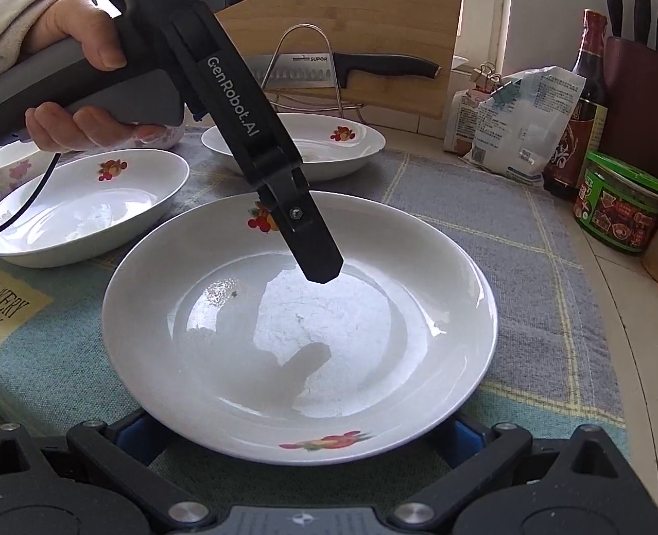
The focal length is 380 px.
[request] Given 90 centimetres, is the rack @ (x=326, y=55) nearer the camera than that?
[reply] Yes
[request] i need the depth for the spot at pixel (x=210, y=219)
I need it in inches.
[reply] Its depth is about 8.9 inches.
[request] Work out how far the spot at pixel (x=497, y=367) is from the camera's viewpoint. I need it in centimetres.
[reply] The spot at pixel (x=497, y=367) sits about 18.0 centimetres away.
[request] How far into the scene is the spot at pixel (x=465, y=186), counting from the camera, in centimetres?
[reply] 37.7 centimetres or so.
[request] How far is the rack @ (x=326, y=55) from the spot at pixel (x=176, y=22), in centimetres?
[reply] My estimate is 37.5 centimetres.
